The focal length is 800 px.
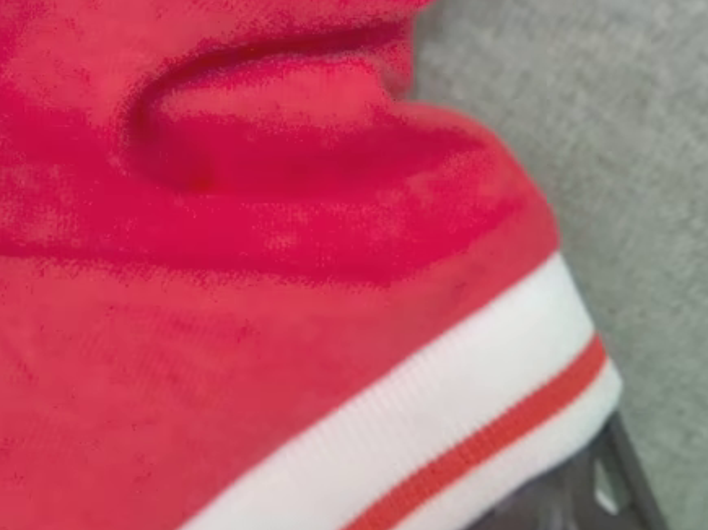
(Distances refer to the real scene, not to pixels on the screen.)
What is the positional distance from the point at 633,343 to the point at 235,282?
1.92 inches

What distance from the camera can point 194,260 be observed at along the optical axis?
93 mm

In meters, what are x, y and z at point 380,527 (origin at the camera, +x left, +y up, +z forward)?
(-0.003, -0.028, 0.085)

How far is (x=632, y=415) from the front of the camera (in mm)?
96

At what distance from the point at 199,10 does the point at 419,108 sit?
24 mm

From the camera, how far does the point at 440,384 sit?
0.284 feet

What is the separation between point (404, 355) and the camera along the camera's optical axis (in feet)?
0.288

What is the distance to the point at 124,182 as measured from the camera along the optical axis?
0.304 ft

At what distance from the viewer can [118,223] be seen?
0.307ft

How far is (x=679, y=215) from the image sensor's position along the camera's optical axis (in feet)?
0.323

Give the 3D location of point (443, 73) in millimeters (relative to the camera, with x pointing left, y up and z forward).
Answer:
(-11, 24, 101)

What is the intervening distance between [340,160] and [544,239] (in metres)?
0.024

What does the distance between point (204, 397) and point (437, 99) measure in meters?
0.045

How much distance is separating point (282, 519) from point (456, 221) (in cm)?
3.8

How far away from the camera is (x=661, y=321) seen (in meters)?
0.097

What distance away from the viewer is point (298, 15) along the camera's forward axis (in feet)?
0.300

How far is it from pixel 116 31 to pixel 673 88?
0.065m

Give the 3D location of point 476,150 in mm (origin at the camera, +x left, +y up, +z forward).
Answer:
(-14, 13, 92)
